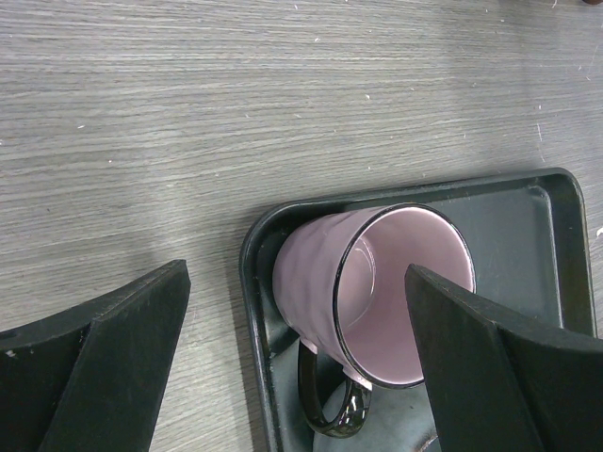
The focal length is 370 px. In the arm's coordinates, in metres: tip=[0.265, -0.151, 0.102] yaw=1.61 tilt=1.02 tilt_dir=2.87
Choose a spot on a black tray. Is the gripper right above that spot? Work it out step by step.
Black tray: pixel (255, 273)
Spot straight below the gripper: (246, 264)
Gap right in the image ≈ 0.013 m
Gap up in the image ≈ -0.007 m
Image right, in the arm's axes = (cos(yaw), sin(yaw)) = (cos(1.61), sin(1.61)) = (-0.039, 0.999)
Image up, in the arm's axes = (-sin(yaw), cos(yaw)) = (-0.999, -0.039)
Move = gap right × image right + gap up × image up = 0.013 × (-0.039, 0.999) + (-0.007) × (-0.999, -0.039) = (0.006, 0.013) m
Target = tip + move = (0.265, -0.151) + (0.006, 0.013) = (0.271, -0.138) m
Distance to move = √(0.006² + 0.013²) = 0.014 m
Lined up (within 0.02 m)? 0.014 < 0.02, so yes
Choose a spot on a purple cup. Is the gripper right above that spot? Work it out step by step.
Purple cup: pixel (372, 293)
Spot straight below the gripper: (246, 264)
Gap right in the image ≈ 0.097 m
Gap up in the image ≈ -0.022 m
Image right, in the arm's axes = (cos(yaw), sin(yaw)) = (cos(1.61), sin(1.61)) = (-0.039, 0.999)
Image up, in the arm's axes = (-sin(yaw), cos(yaw)) = (-0.999, -0.039)
Move = gap right × image right + gap up × image up = 0.097 × (-0.039, 0.999) + (-0.022) × (-0.999, -0.039) = (0.018, 0.098) m
Target = tip + move = (0.265, -0.151) + (0.018, 0.098) = (0.283, -0.053) m
Distance to move = √(0.018² + 0.098²) = 0.100 m
Lined up (within 0.02 m)? 0.100 ≥ 0.02, so no
